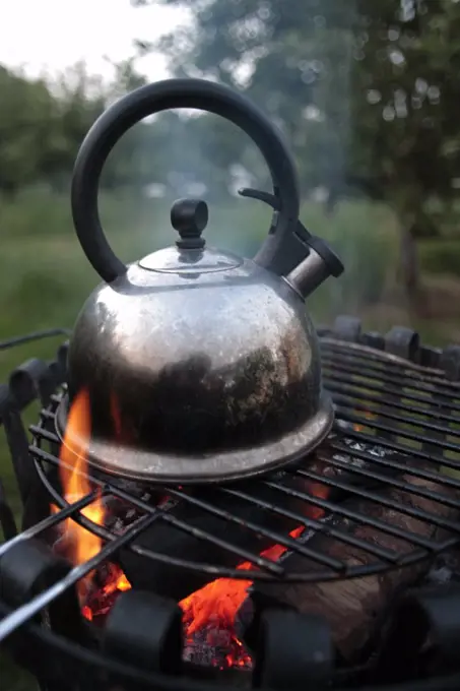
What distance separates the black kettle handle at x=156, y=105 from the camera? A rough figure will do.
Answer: 69 centimetres.
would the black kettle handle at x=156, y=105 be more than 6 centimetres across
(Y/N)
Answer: Y.
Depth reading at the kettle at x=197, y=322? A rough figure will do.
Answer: 69 centimetres.
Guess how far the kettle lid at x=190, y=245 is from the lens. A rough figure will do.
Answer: 74 centimetres.
